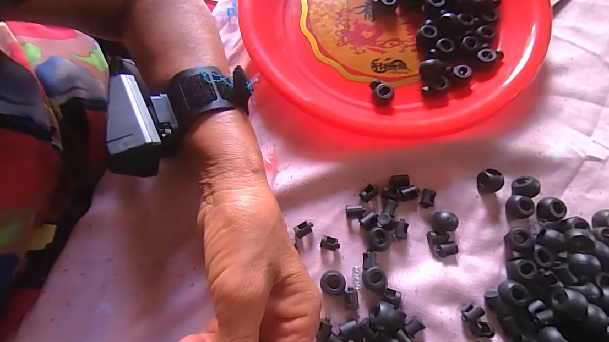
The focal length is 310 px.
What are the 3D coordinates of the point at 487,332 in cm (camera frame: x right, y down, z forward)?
(12.4, 11.0, 20.8)

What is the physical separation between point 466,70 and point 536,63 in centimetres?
5.3

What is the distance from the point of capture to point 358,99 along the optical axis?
0.876 ft

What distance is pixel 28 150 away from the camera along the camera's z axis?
197 millimetres

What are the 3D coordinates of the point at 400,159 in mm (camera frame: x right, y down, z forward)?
(76, -9, 241)

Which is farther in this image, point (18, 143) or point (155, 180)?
point (155, 180)

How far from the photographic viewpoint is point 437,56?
0.258 m

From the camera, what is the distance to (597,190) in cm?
23.8

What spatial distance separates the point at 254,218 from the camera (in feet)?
0.536

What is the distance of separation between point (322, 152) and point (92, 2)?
198mm

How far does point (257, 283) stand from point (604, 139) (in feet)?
0.970

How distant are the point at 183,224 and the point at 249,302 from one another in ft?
0.376

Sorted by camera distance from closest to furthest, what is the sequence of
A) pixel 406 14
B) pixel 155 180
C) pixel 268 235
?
pixel 268 235 → pixel 155 180 → pixel 406 14

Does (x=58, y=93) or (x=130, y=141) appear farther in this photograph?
(x=58, y=93)

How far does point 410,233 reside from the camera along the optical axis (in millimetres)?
236

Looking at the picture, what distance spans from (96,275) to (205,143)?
13.9 cm

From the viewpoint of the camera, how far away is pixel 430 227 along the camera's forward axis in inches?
9.40

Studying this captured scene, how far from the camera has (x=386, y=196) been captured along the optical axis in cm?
24.1

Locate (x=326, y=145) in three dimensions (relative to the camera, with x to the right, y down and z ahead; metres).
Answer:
(0.017, -0.021, 0.246)

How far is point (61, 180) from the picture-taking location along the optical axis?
23.5 cm

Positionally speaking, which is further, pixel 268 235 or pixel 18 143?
pixel 18 143

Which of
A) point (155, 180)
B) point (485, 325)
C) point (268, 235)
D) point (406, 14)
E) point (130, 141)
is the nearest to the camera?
point (268, 235)

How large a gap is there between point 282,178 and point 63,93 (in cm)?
20.3
